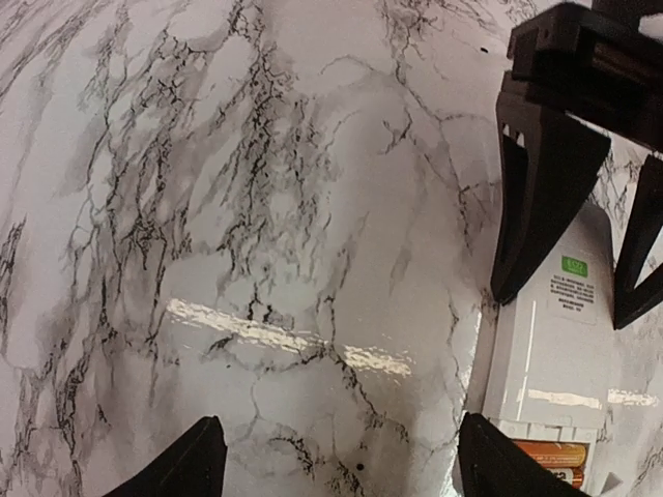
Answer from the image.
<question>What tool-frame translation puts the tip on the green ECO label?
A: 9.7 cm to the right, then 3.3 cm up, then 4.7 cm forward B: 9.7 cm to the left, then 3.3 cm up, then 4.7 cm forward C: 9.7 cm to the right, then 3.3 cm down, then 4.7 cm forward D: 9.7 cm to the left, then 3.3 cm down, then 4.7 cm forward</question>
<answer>A: 9.7 cm to the right, then 3.3 cm up, then 4.7 cm forward</answer>
